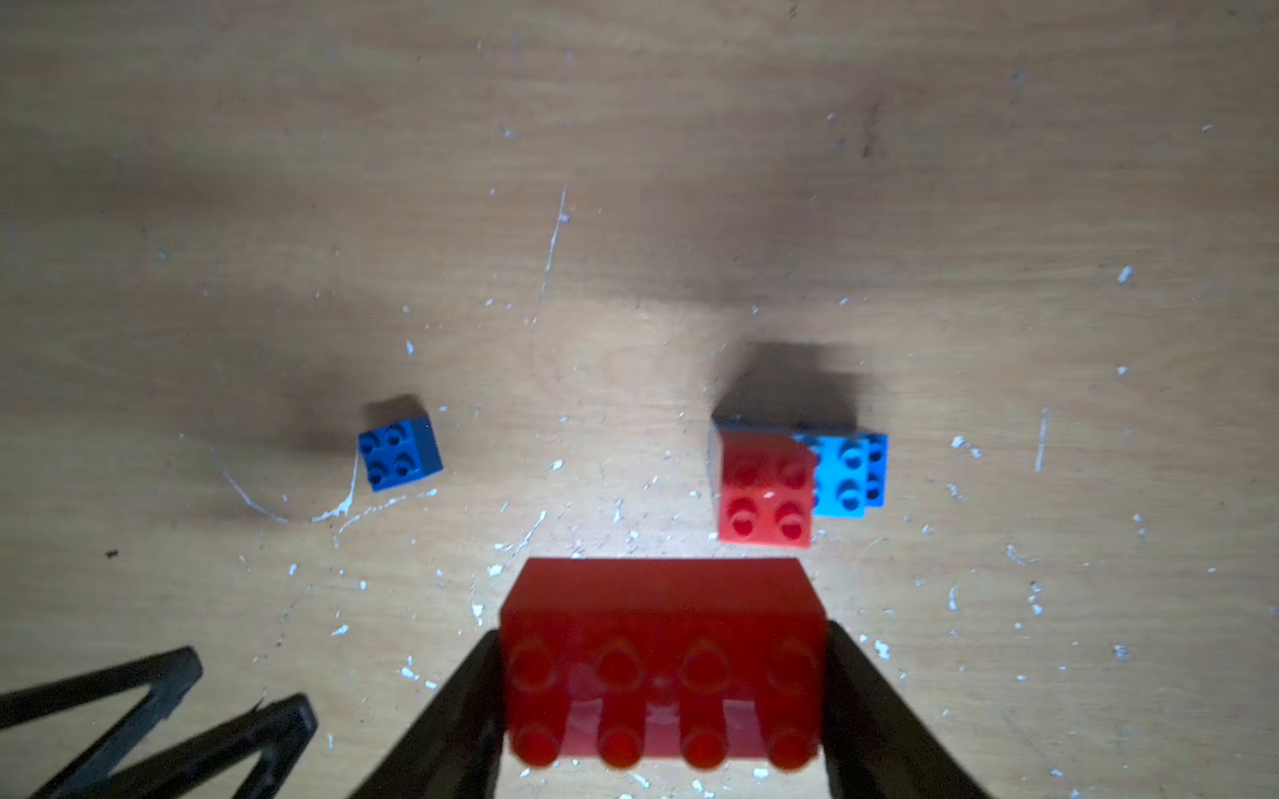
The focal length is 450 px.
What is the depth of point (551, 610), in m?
0.08
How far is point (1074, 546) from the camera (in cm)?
23.3
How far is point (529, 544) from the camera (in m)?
0.26
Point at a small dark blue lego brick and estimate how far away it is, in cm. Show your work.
Location: (397, 447)
Opposite edges: (391, 425), (408, 483)
Apparent span = sqrt((408 - 391)^2 + (483 - 425)^2) = 60 px
Actual span ≈ 3.0 cm
Distance from the camera = focal length * actual span / apparent span = 450 * 3.0 / 60 = 22.5 cm
